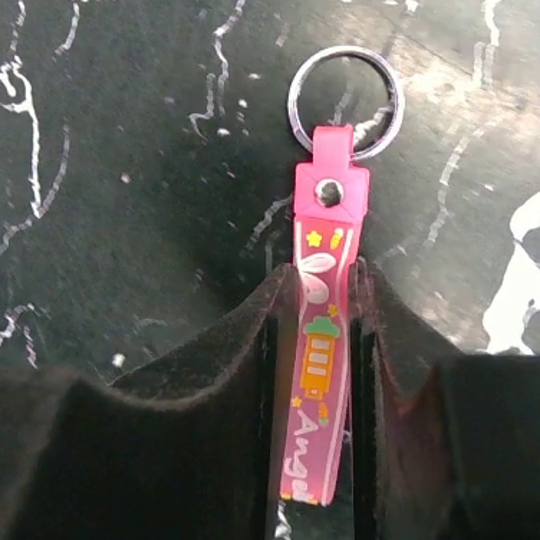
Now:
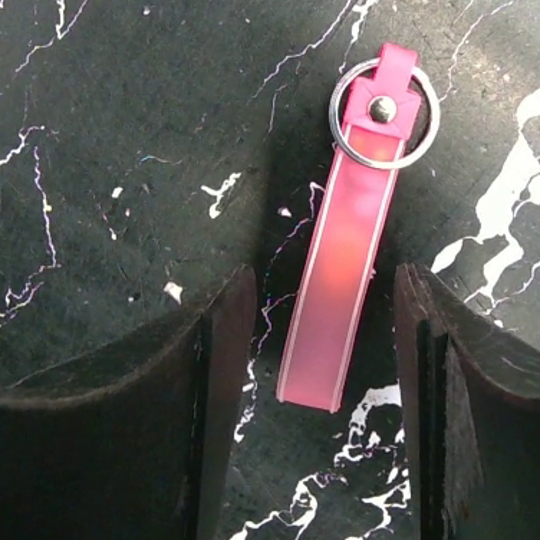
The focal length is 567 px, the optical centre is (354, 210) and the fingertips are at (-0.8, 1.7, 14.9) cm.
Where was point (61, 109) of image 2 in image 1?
[48, 287]
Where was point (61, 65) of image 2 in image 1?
[42, 243]
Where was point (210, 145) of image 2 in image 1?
[209, 301]
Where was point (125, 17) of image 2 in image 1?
[104, 187]
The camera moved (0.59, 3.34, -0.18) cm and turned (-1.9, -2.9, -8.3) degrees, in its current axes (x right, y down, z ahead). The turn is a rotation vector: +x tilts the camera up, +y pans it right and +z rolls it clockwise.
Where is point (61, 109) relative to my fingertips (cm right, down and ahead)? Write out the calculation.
Same point in image 1: (48, 287)
Lens distortion: small
With the camera's turn undone = (48, 287) rotated by (1.9, 2.9, 8.3) degrees = (78, 225)
Shift in y = 225 − 109 = 116 px
Pixels from centre = 225 − 210 = 15 px
Depth = (focal length × move down − pixels from centre × move ahead) ÷ shift = (567 × 3.34 − 15 × (-0.18)) ÷ 116 = (1893.78 − (-2.7)) ÷ 116 = 1896.48 ÷ 116 = 16.3 cm
Right of the camera = (x − centre x) × depth ÷ focal length = (61 − 354) × 16.3 ÷ 567 = -8.4 cm
Down from the camera = (y − centre y) × depth ÷ focal length = (109 − 210) × 16.3 ÷ 567 = -2.9 cm
From the fingertips = (right, down, depth) − fingertips = (-8.4, -2.9, 16.3) − (-0.8, 1.7, 14.9) = (-7.6, -4.6, 1.4) cm
If I closed now, would that point be between the fingertips? no
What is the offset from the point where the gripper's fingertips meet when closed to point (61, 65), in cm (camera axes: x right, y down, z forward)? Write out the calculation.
Same point in image 1: (42, 243)
Lens distortion: small
With the camera's turn undone = (42, 243) rotated by (1.9, 2.9, 8.3) degrees = (78, 181)
Shift in y = 181 − 65 = 116 px
Pixels from centre = 181 − 210 = -29 px
Depth = (focal length × move down − pixels from centre × move ahead) ÷ shift = (567 × 3.34 − (-29) × (-0.18)) ÷ 116 = (1893.78 − 5.22) ÷ 116 = 1888.56 ÷ 116 = 16.3 cm
Right of the camera = (x − centre x) × depth ÷ focal length = (61 − 354) × 16.3 ÷ 567 = -8.4 cm
Down from the camera = (y − centre y) × depth ÷ focal length = (65 − 210) × 16.3 ÷ 567 = -4.2 cm
From the fingertips = (right, down, depth) − fingertips = (-8.4, -4.2, 16.3) − (-0.8, 1.7, 14.9) = (-7.6, -5.9, 1.4) cm
If I closed now, would that point be between the fingertips? no
